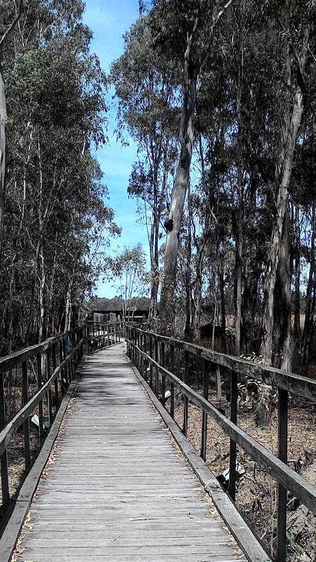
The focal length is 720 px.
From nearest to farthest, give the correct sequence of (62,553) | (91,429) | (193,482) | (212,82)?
(62,553) < (193,482) < (91,429) < (212,82)

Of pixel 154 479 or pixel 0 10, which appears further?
pixel 0 10

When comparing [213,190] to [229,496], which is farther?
[213,190]

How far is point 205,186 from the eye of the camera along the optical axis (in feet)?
101

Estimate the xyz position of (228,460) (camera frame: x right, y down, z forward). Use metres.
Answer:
(1.01, 2.56, 10.06)

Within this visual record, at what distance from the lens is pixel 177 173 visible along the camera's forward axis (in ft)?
71.9

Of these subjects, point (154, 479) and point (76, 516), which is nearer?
point (76, 516)

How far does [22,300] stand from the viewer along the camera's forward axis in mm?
23393

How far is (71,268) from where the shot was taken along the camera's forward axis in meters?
31.1

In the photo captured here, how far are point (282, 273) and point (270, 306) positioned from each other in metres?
1.36

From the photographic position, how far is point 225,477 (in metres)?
5.55

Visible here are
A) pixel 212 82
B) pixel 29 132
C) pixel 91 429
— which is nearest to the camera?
pixel 91 429

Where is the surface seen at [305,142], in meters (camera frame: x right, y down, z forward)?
(4.32, -4.01, 21.67)

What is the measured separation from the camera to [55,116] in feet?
65.3

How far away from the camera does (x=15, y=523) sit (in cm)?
443

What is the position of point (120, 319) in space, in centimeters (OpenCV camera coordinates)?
(-313, 322, 5958)

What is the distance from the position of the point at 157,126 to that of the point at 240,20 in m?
13.7

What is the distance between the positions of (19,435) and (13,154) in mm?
8435

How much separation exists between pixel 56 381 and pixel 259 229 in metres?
22.7

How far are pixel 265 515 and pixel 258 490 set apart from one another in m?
0.73

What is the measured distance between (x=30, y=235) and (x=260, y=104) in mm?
8510

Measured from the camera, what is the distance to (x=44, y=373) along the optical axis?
8.95 m

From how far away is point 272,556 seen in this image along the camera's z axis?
4.07m
